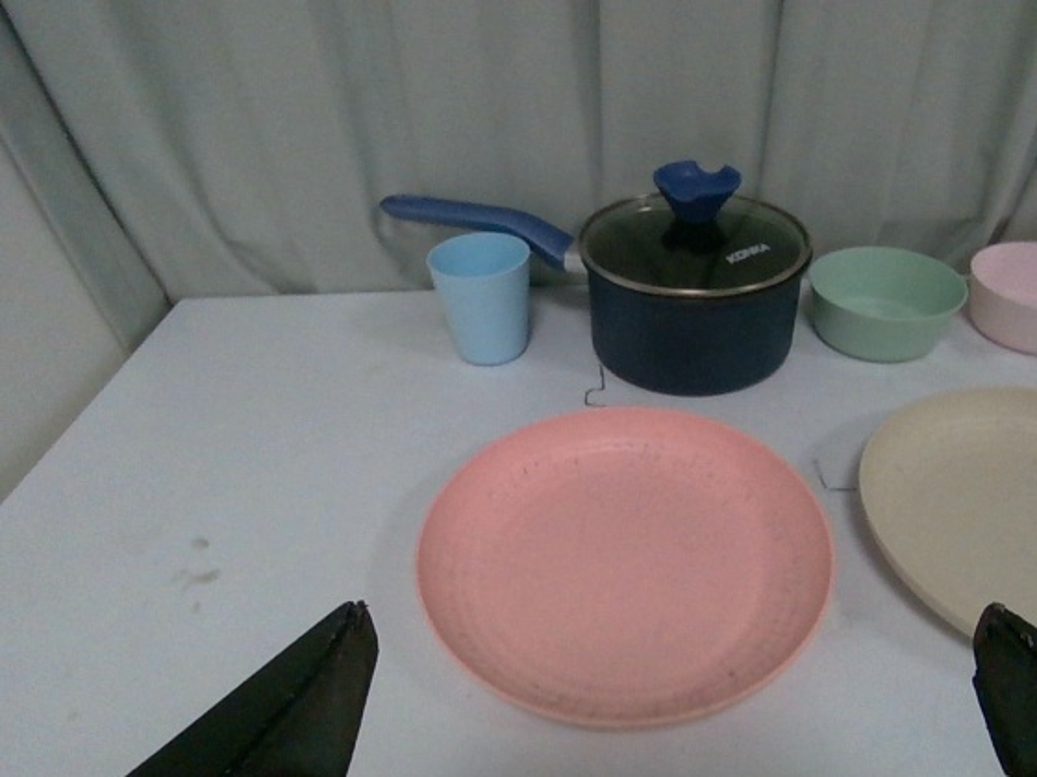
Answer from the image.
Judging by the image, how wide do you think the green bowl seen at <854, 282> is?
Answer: Just about 11.0 centimetres.
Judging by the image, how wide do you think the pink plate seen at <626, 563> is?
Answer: Just about 22.1 centimetres.
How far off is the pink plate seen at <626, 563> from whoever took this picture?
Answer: It's 42.8 centimetres away.
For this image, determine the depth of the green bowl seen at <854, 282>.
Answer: Approximately 62.8 centimetres.
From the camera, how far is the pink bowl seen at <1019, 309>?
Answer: Estimated at 55.6 centimetres.
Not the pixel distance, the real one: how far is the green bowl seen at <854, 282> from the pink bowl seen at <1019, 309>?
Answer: Close to 12.9 centimetres.
